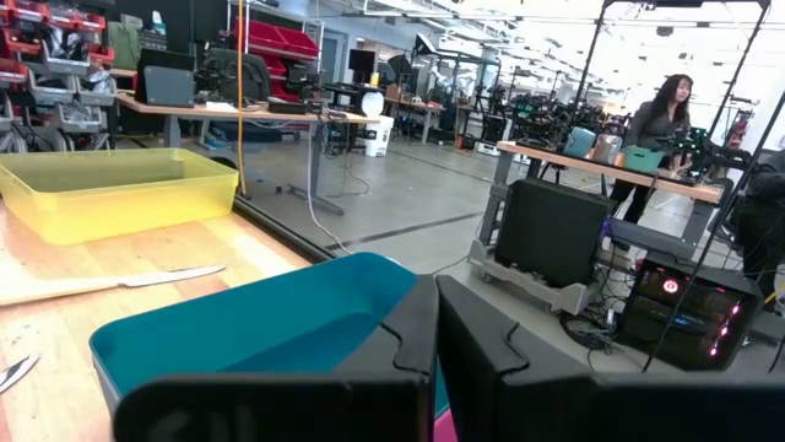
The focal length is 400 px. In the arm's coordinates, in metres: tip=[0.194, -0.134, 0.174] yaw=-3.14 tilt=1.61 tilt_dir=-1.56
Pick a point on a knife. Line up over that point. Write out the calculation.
Knife: at (42, 290)
Where the gripper would land: below the picture
Offset right in the picture ≈ -0.323 m
Offset up in the picture ≈ 0.232 m
Picture right, in the arm's axes = (cos(yaw), sin(yaw)) = (cos(-3.14), sin(-3.14)) = (-1.000, -0.002)
Picture up, in the arm's axes = (-sin(yaw), cos(yaw)) = (0.002, -1.000)
Move = offset right × picture right + offset up × picture up = -0.323 × (-1.000, -0.002) + 0.232 × (0.002, -1.000) = (0.323, -0.231) m
New position = tip + move = (0.194, -0.134) + (0.323, -0.231) = (0.517, -0.365) m
Distance to move = √(0.323² + (-0.231)²) = 0.397 m
Lined up to begin with (within 0.02 m)? 0.397 ≥ 0.02, so no
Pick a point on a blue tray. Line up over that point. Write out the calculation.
Blue tray: at (285, 324)
Where the gripper would land: below the picture
Offset right in the picture ≈ -0.088 m
Offset up in the picture ≈ 0.212 m
Picture right, in the arm's axes = (cos(yaw), sin(yaw)) = (cos(-3.14), sin(-3.14)) = (-1.000, -0.002)
Picture up, in the arm's axes = (-sin(yaw), cos(yaw)) = (0.002, -1.000)
Move = offset right × picture right + offset up × picture up = -0.088 × (-1.000, -0.002) + 0.212 × (0.002, -1.000) = (0.088, -0.212) m
New position = tip + move = (0.194, -0.134) + (0.088, -0.212) = (0.282, -0.346) m
Distance to move = √(0.088² + (-0.212)²) = 0.230 m
Lined up to begin with (within 0.02 m)? 0.230 ≥ 0.02, so no
